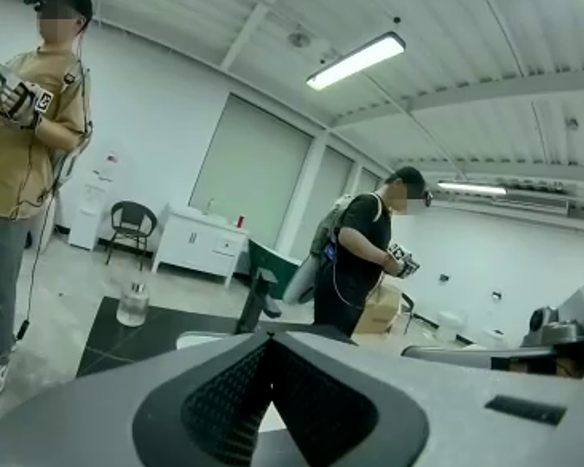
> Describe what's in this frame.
A dark gripper fills the bottom of a tilted view of a white room, with a person in a tan shirt at left, another in a black shirt wearing a backpack near the middle, and a white cabinet and a chair behind them.
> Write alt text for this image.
Wrist-camera view of a bright white room where two people in caps wear wired gear on their hands.
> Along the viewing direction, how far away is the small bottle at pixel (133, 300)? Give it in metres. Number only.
0.45
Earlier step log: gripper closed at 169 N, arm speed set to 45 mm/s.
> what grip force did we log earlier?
169 N
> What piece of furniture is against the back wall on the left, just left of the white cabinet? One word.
Chair
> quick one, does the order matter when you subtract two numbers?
Yes, swapping the two numbers flips the sign of the result unless they're equal.
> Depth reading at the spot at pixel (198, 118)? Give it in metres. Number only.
2.85
